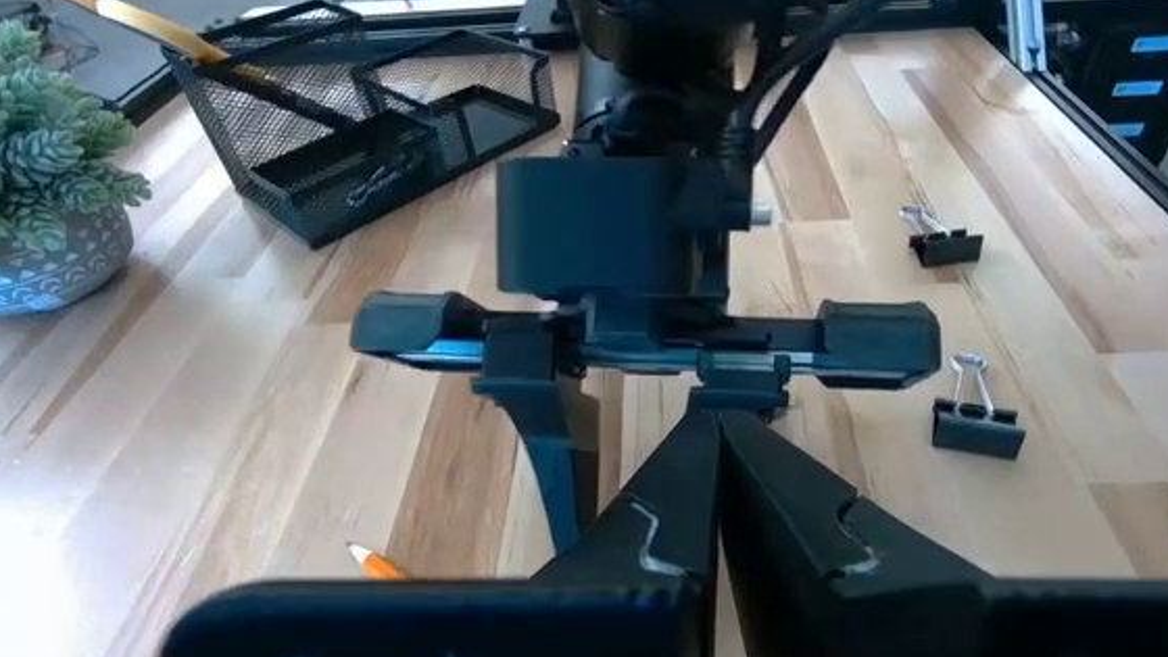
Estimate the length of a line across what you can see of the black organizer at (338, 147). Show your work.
Real size ≈ 13.8 cm
Edge pixels: (330, 5), (425, 193)
Size in pixels = √((425 − 330)² + (193 − 5)²) = 211 px
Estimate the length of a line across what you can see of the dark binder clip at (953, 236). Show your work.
Real size ≈ 3.5 cm
Edge pixels: (912, 236), (981, 236)
Size in pixels = 981 − 912 = 69 px
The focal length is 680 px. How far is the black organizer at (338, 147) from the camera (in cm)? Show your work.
Depth = focal length × real size / size in pixels = 680 × 13.8 / 211 = 44.5 cm
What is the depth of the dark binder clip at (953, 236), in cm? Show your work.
Depth = focal length × real size / size in pixels = 680 × 3.5 / 69 = 34.5 cm
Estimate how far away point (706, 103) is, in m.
0.195
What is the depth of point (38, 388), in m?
0.327
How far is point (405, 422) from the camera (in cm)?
30.0
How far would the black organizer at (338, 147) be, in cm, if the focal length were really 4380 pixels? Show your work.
Depth = focal length × real size / size in pixels = 4380 × 13.8 / 211 = 286.5 cm
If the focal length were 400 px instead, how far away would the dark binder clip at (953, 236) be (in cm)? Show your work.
Depth = focal length × real size / size in pixels = 400 × 3.5 / 69 = 20.3 cm
